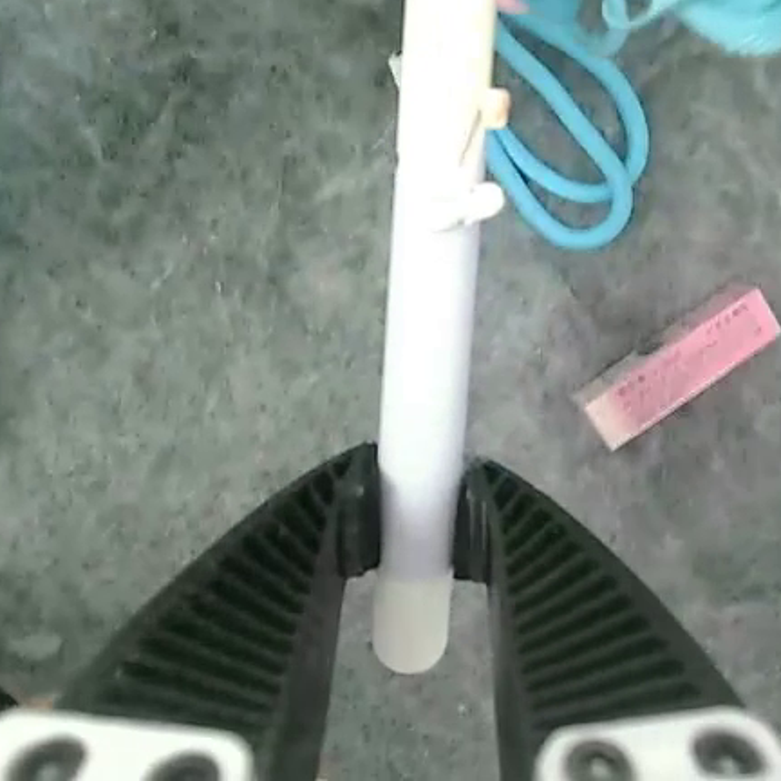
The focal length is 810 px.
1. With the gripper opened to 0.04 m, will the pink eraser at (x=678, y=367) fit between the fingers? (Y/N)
Y
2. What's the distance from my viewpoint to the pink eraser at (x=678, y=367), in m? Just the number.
0.23
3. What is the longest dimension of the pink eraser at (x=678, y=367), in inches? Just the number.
2
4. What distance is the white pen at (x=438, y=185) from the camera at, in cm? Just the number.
11
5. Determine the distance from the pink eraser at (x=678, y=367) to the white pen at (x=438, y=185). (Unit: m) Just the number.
0.13
